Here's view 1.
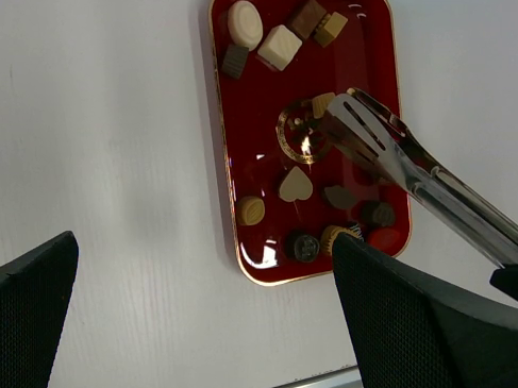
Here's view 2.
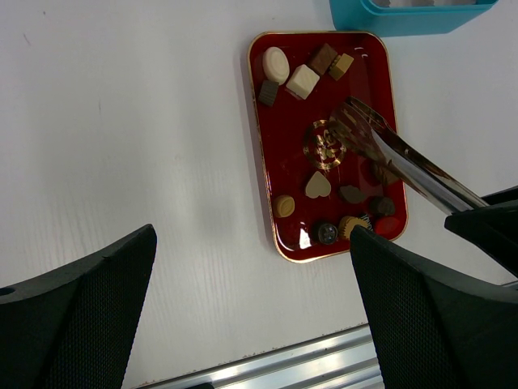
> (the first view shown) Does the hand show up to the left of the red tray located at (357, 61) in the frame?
Yep
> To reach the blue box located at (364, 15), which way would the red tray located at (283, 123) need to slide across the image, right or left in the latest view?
Right
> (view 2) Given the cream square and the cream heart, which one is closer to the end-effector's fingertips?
The cream heart
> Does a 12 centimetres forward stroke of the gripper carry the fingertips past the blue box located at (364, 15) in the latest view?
Nope
